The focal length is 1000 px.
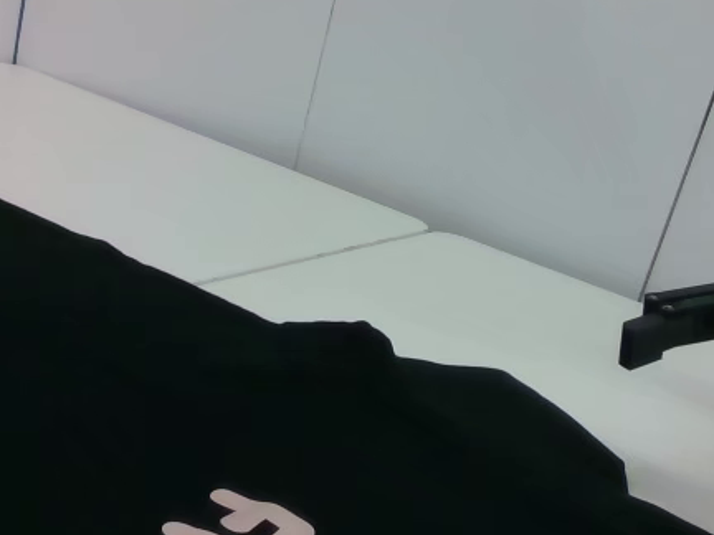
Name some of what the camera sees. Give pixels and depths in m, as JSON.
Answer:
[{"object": "shirt", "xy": [75, 445], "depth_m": 0.416}]

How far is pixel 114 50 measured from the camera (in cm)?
109.6

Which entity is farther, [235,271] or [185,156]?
[185,156]

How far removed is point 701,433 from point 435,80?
44.8 cm

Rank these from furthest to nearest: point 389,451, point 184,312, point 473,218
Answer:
point 473,218, point 184,312, point 389,451

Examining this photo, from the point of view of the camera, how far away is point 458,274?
2.664 feet

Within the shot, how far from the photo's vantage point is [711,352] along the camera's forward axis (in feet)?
2.582

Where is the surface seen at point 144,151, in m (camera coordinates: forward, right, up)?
(0.927, -0.196, 0.108)

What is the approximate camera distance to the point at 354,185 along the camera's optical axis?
1.000m

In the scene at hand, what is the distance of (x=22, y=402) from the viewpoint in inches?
17.28

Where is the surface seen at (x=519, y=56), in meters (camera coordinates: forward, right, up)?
(0.900, 0.145, 0.188)

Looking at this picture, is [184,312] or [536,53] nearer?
[184,312]

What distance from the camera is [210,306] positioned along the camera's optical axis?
1.975 feet

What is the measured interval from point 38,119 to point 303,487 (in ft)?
2.043

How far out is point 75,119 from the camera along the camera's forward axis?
0.977 m

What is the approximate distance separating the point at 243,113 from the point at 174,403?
24.12 inches

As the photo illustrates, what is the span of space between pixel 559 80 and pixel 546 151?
2.48 inches

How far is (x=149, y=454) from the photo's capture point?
424 millimetres
